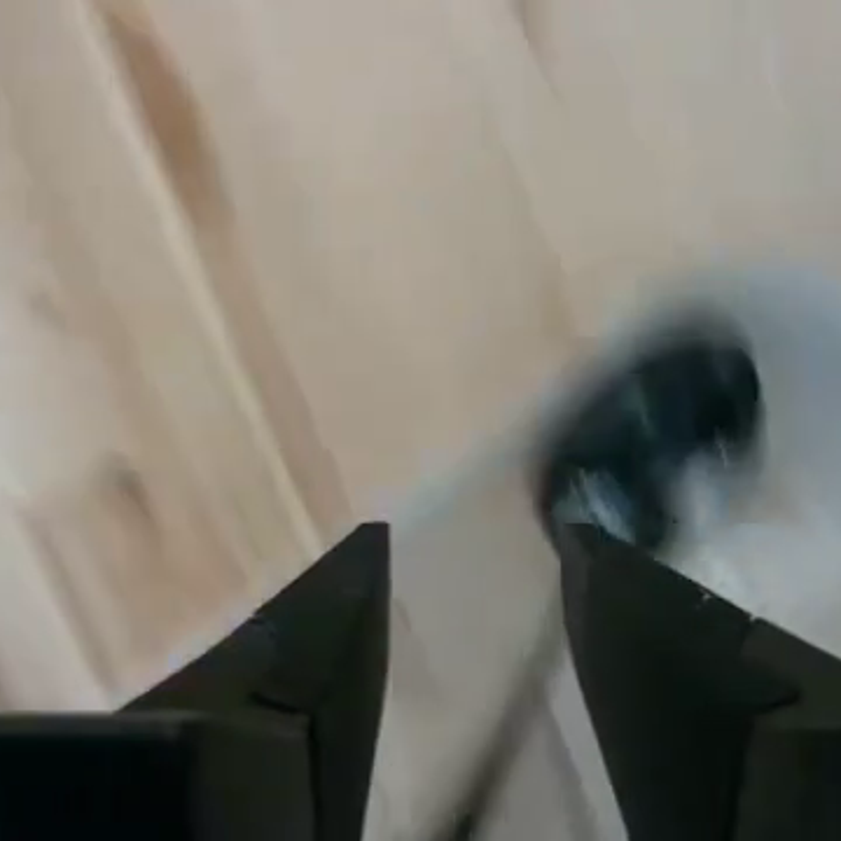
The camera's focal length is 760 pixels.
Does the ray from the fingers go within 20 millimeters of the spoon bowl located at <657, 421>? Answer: Nope.
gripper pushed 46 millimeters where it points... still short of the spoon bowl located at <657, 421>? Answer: Yep.
